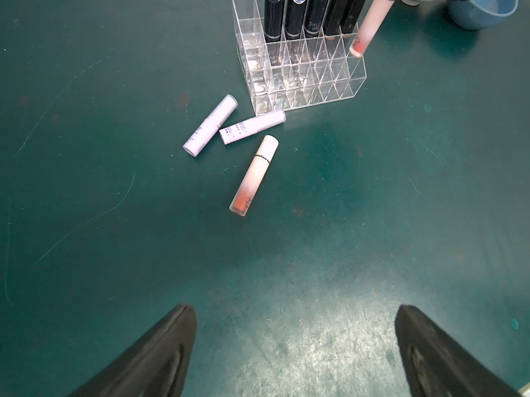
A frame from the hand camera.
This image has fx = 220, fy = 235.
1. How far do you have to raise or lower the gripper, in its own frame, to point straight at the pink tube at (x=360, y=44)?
Up 11.4cm
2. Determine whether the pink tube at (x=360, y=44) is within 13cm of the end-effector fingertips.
No
